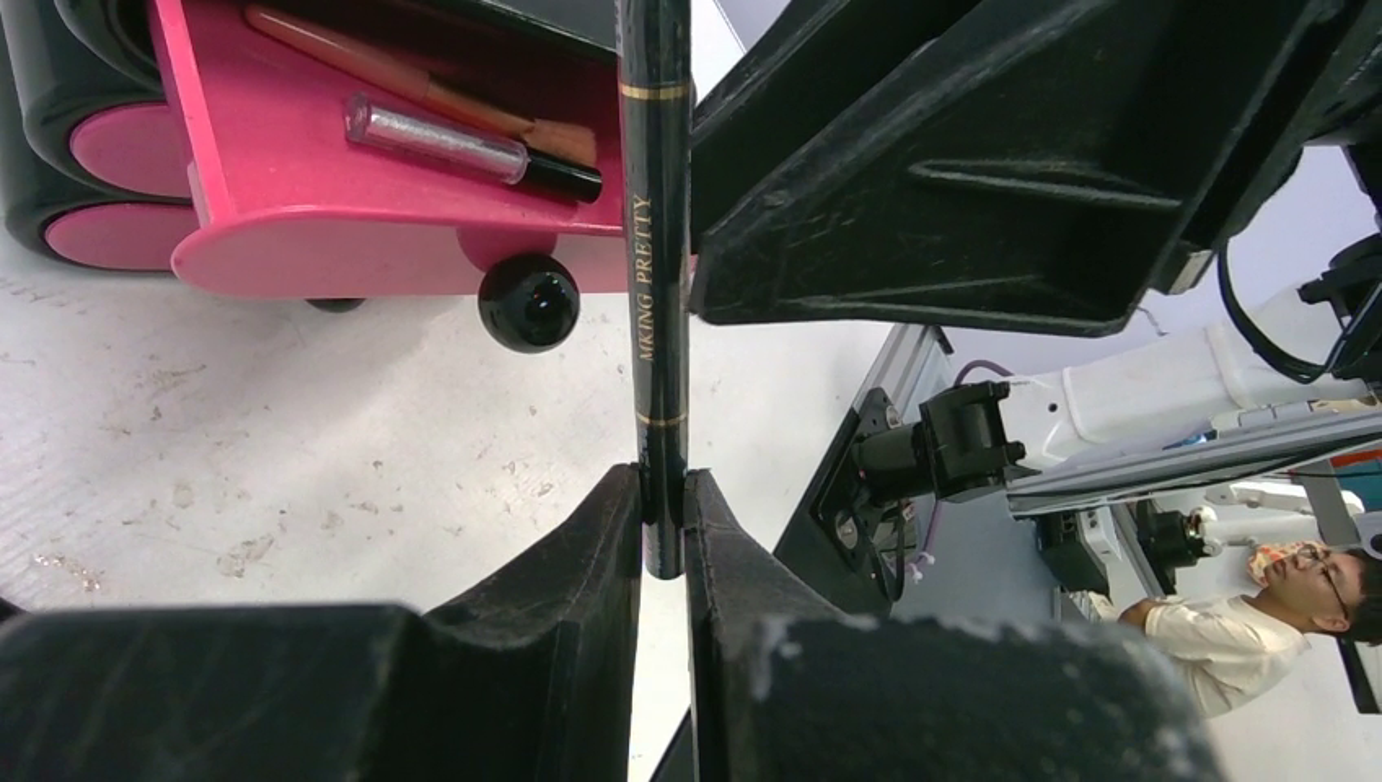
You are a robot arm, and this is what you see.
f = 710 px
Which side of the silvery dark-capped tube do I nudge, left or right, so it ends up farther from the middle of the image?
Right
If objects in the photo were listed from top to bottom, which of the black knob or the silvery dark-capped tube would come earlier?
The silvery dark-capped tube
